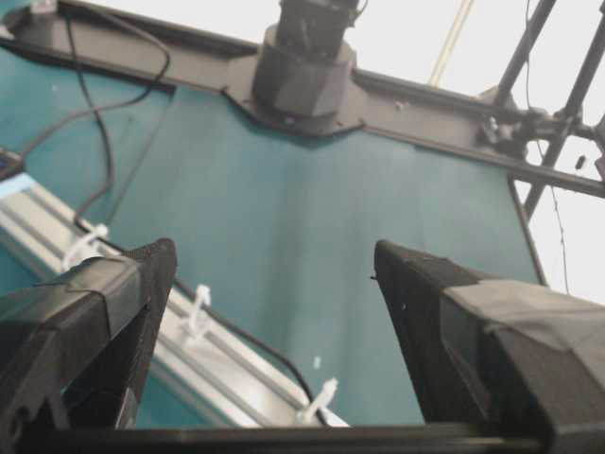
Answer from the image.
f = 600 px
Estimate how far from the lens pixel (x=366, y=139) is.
831 millimeters
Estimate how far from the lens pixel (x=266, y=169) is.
722 millimeters
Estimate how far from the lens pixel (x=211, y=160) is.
713 millimeters
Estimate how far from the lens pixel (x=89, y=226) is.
554 millimeters
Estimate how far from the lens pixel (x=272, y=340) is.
531 millimeters
